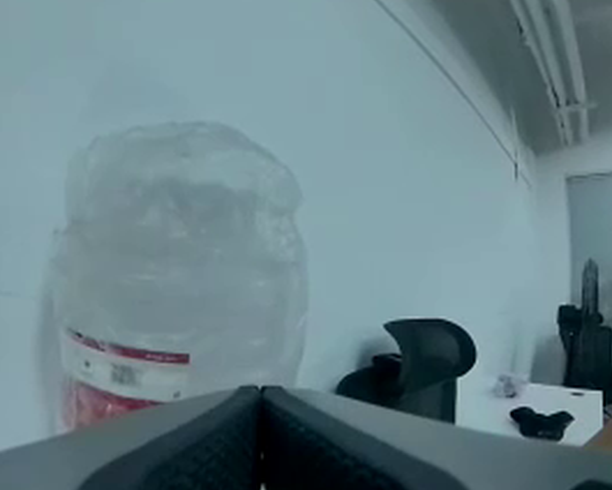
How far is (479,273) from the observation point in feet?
5.320

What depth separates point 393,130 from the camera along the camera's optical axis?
1.009 meters

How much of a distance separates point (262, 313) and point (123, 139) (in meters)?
0.186

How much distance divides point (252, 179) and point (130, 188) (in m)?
0.101

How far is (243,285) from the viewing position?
0.274m

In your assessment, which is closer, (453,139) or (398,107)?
(398,107)

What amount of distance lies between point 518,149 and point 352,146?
2.603 metres

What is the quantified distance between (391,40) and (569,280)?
3.618 m

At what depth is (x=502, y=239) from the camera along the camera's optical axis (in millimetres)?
2022

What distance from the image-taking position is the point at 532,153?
345.4 cm

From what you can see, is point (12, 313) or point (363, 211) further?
point (363, 211)

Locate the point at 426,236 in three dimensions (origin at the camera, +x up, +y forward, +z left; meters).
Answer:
(0.024, 1.153, -0.401)

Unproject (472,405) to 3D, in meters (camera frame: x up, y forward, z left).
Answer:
(-0.625, 1.273, -0.656)

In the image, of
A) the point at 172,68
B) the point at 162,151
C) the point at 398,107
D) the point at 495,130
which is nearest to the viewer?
the point at 162,151

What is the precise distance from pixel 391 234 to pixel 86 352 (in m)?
0.849

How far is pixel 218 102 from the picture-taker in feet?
1.796

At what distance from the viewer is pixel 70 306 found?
247mm

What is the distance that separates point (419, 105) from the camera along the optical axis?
1165 millimetres

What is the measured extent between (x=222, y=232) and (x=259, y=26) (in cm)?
55.7

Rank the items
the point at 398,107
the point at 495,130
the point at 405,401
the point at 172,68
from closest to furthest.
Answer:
the point at 172,68
the point at 405,401
the point at 398,107
the point at 495,130

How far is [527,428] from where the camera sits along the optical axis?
3.323ft

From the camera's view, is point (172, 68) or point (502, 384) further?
point (502, 384)

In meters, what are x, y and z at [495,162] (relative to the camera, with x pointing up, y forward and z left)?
(0.481, 2.004, -1.163)
